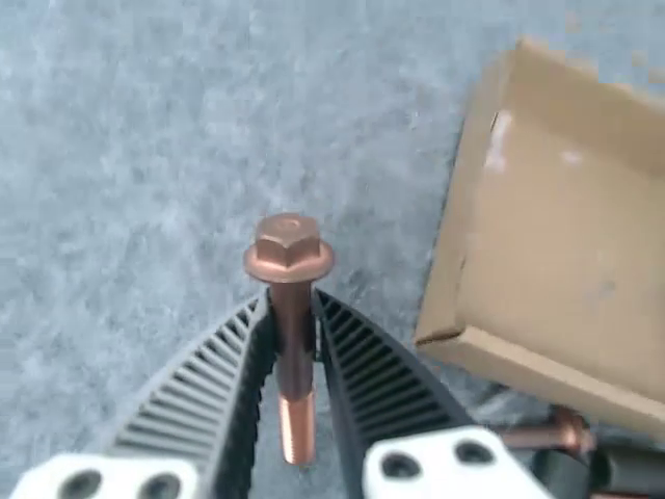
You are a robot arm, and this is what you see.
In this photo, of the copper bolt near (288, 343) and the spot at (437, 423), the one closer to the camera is the spot at (437, 423).
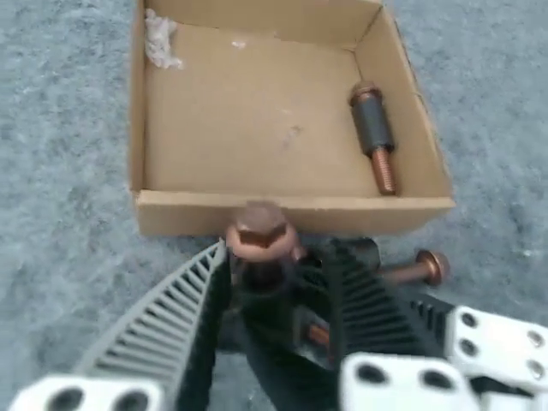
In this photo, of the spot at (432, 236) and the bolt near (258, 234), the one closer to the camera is the bolt near (258, 234).
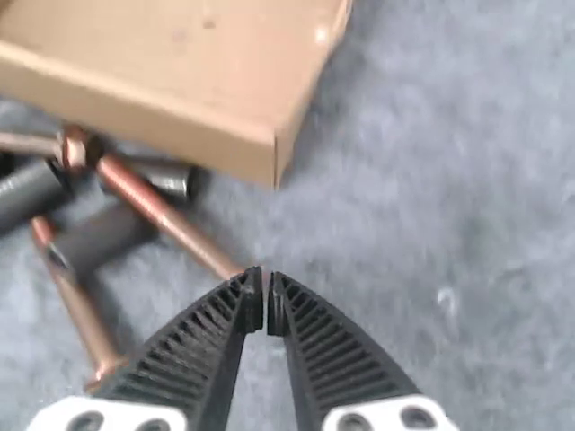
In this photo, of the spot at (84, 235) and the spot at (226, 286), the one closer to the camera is the spot at (226, 286).
